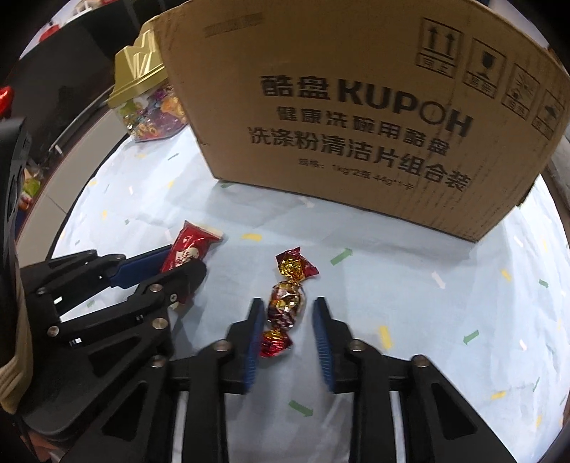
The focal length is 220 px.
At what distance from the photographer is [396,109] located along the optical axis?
7.6cm

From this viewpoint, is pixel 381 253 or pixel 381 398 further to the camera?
pixel 381 253

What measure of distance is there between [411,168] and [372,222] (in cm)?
5.2

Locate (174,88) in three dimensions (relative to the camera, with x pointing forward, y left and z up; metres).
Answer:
(0.098, 0.071, 0.098)

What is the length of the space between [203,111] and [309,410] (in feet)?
0.620

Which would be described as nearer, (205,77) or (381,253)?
(205,77)

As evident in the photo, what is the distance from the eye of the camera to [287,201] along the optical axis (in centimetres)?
16.2

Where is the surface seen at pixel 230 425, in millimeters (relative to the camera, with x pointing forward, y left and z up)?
(95, 35, -108)

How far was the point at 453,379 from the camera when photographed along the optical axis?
88mm

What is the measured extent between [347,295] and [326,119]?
9.9cm

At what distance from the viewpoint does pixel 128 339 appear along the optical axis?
0.209 feet

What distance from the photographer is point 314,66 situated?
2.82 inches

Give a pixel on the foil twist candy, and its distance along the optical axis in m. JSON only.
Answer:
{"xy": [285, 303], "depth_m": 0.111}

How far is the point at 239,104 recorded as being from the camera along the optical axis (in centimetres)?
10.2

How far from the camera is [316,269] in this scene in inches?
5.22

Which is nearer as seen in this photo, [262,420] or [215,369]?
[215,369]

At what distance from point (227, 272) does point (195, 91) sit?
0.118 metres

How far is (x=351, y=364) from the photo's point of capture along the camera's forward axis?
67 millimetres
